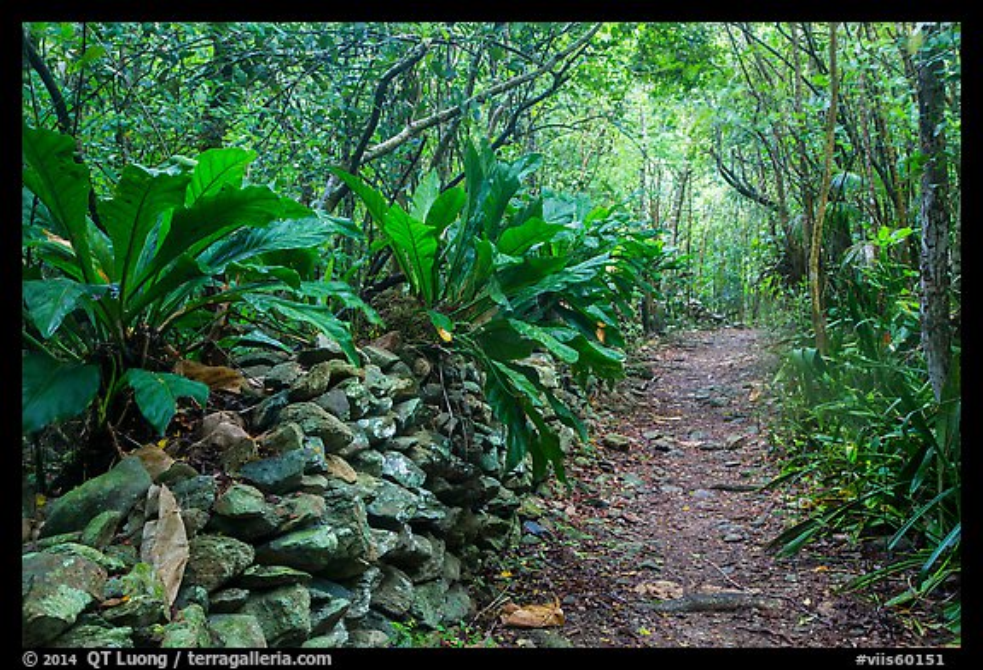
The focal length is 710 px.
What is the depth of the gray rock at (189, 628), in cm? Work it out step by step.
Opposite edges: (161, 640), (211, 640)
Real size ~ 9.8 cm
Apparent size = 211 - 161 = 50 px
Distance = focal length * real size / apparent size = 710 * 9.8 / 50 = 139.2 cm
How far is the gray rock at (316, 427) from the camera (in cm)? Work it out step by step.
Opposite edges: (286, 406), (348, 446)
Real size ~ 22.6 cm
Apparent size = sqrt((348 - 286)**2 + (446 - 406)**2) = 74 px
Distance = focal length * real size / apparent size = 710 * 22.6 / 74 = 216.8 cm
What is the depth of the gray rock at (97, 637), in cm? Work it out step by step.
Opposite edges: (54, 642), (133, 641)
Real size ~ 14.2 cm
Apparent size = sqrt((133 - 54)**2 + (642 - 641)**2) = 79 px
Distance = focal length * real size / apparent size = 710 * 14.2 / 79 = 127.6 cm
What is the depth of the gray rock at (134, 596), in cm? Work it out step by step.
Opposite edges: (136, 563), (136, 629)
Real size ~ 12.8 cm
Apparent size = 629 - 563 = 66 px
Distance = focal length * real size / apparent size = 710 * 12.8 / 66 = 137.7 cm
